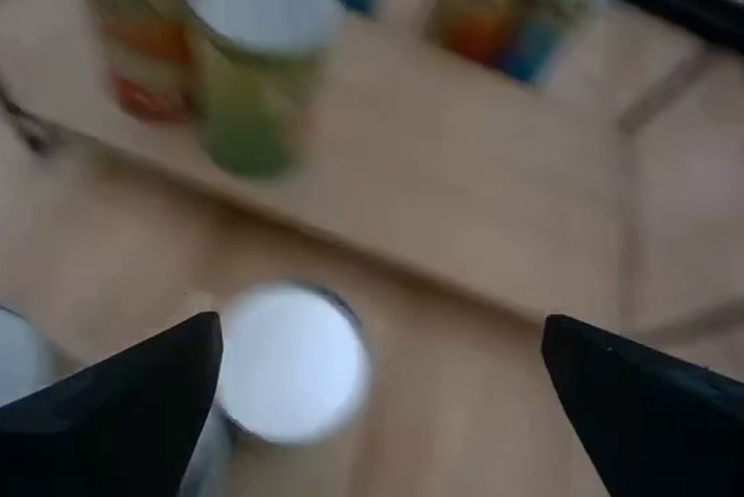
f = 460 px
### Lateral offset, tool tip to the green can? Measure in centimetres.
Left 4.9 cm

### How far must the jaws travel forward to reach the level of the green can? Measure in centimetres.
11.6 cm

